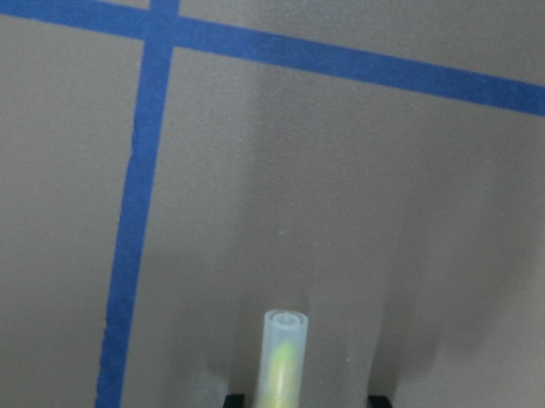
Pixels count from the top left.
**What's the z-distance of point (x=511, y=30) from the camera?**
13.5 centimeters

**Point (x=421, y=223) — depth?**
14.4 centimeters

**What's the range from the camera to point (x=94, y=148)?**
14.1 centimeters

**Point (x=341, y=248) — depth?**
14.5 centimeters

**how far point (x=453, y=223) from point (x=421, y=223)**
1.2 centimeters

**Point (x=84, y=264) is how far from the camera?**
14.6 centimeters

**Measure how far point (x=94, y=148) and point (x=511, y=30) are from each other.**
15.2 centimeters

